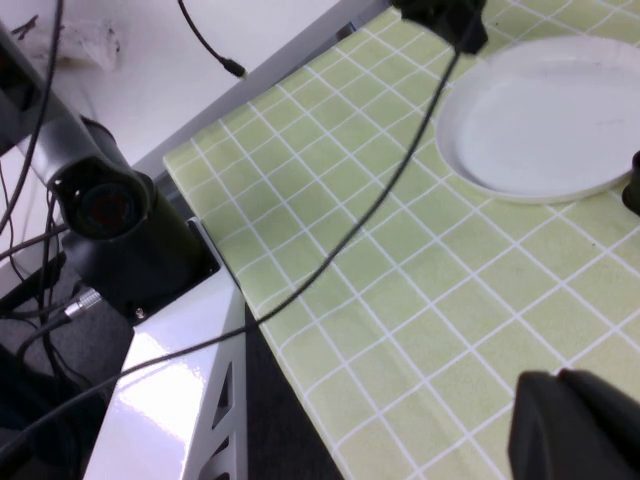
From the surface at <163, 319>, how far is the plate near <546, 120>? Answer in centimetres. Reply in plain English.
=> The distance from the surface at <163, 319> to the plate near <546, 120> is 37.0 centimetres.
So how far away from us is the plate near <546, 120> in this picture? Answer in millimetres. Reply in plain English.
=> The plate near <546, 120> has a depth from the camera of 509 millimetres.
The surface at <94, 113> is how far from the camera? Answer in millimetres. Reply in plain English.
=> The z-distance from the camera to the surface at <94, 113> is 805 millimetres.
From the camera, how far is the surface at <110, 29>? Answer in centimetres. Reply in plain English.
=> The surface at <110, 29> appears at a camera distance of 88.8 centimetres.
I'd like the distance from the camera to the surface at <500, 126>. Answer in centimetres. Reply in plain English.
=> The surface at <500, 126> has a depth from the camera of 52.5 centimetres.
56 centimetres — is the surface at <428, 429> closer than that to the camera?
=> Yes.
